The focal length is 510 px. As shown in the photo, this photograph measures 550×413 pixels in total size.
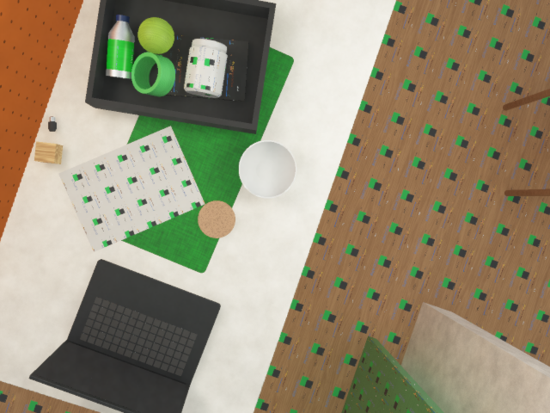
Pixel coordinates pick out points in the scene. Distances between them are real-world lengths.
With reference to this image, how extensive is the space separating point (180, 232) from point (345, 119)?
1.639ft

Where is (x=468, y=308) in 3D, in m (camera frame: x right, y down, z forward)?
(0.864, 0.454, 2.275)

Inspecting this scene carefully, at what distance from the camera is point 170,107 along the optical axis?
1.256 m

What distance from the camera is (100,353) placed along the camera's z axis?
124.5 cm

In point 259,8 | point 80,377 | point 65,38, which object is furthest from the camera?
point 65,38

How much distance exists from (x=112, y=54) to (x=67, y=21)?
2.081 feet

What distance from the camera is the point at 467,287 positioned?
2.273 metres

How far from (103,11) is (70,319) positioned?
0.738 metres

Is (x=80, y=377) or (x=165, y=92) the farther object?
(x=165, y=92)

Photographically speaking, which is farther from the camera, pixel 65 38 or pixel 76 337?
pixel 65 38

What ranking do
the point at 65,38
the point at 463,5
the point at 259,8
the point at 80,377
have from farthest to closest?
the point at 463,5, the point at 65,38, the point at 259,8, the point at 80,377

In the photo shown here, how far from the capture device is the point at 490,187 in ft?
7.447

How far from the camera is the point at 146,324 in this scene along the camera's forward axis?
1254 millimetres

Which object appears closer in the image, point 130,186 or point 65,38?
point 130,186

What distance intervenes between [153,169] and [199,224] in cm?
17.9

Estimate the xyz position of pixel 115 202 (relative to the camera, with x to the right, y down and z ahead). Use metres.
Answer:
(-0.392, -0.010, 1.255)

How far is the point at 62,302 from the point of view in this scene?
4.115ft

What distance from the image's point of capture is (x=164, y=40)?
113.9 centimetres

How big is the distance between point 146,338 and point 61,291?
23.9 centimetres

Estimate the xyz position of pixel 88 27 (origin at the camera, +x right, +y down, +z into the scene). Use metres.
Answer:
(-0.454, -0.435, 1.245)

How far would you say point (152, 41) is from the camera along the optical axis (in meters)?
1.133

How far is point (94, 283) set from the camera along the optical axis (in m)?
1.246

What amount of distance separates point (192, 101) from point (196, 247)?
359 mm
